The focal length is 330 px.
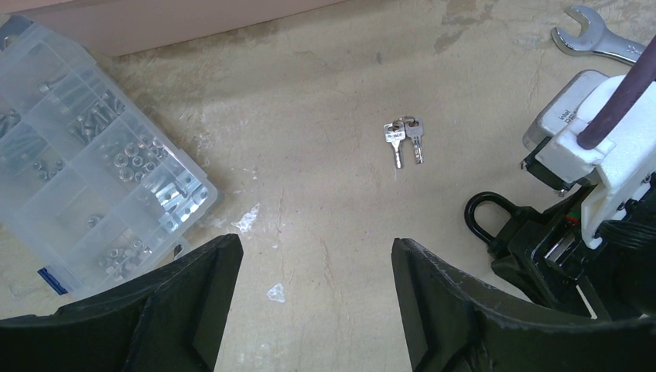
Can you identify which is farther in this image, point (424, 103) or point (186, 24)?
point (424, 103)

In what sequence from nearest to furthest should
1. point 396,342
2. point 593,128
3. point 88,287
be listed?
point 593,128, point 88,287, point 396,342

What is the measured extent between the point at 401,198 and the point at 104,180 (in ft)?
0.813

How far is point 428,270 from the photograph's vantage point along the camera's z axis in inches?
3.90

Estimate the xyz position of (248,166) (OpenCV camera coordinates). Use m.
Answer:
(-0.077, -0.021, 0.303)

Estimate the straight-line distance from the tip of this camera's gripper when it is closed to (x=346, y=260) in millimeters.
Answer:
158

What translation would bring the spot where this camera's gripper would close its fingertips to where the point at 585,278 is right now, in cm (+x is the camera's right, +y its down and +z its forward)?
(14.5, 2.4, 2.9)

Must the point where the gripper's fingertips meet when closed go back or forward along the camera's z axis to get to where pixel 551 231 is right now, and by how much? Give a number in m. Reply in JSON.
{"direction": "forward", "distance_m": 0.035}

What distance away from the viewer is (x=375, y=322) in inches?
11.71

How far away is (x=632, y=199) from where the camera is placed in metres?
0.166

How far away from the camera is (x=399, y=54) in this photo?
0.308 m

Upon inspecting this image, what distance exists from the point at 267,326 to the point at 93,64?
10.38 inches

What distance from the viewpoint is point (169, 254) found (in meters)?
0.296

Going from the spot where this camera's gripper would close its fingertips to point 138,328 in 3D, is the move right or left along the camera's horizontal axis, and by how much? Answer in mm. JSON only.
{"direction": "left", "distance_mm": 34}

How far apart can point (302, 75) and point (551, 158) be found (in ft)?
0.726

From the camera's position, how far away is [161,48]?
1.007 ft

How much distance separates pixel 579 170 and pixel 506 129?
0.175 meters

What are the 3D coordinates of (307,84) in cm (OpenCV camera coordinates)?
(-2.4, -9.6, 30.7)

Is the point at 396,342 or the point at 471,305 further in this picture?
the point at 396,342

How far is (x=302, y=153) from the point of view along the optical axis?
11.96 inches

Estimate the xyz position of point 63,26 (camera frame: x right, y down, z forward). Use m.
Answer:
(-0.193, -0.116, 0.236)

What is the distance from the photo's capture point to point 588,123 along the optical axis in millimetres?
142

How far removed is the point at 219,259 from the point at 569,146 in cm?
15.1

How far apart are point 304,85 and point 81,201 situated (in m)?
0.208

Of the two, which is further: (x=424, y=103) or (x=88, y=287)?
(x=424, y=103)

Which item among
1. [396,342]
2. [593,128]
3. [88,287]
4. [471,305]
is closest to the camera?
[471,305]

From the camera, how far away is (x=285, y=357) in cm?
29.6
